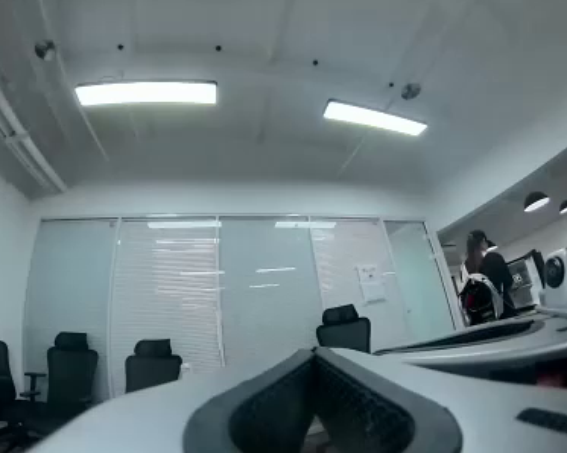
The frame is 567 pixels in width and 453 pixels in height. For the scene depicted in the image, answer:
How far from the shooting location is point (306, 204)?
9.389 feet

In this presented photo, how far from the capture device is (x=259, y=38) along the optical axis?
6.516ft

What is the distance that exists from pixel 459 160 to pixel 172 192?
389.0cm

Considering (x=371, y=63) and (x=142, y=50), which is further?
(x=371, y=63)

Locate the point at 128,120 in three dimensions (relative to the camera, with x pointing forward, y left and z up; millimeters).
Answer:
(2548, 2014, 1353)

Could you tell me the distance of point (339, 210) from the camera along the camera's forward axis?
2927mm

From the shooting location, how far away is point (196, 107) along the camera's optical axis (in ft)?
8.495

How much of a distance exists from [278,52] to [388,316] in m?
3.229

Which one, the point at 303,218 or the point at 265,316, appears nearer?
the point at 265,316

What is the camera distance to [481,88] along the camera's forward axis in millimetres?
2225

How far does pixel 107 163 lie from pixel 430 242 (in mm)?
4631

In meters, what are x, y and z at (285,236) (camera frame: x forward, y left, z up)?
(2.604, -0.016, -0.113)

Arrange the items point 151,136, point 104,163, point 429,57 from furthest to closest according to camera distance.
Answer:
point 151,136
point 104,163
point 429,57

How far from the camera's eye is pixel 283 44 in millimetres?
2059

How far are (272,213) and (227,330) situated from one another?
135.8cm

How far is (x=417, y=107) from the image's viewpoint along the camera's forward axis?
2.680 meters

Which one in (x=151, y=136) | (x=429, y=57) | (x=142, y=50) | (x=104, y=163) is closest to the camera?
(x=142, y=50)

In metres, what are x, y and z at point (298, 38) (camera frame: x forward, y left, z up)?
(2.008, -0.120, 1.967)

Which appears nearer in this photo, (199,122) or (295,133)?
(199,122)

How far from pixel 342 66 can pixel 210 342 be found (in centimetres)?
324.7

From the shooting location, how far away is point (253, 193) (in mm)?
2770

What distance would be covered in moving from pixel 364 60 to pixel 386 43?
12.83 inches

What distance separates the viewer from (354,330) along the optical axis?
1884 mm
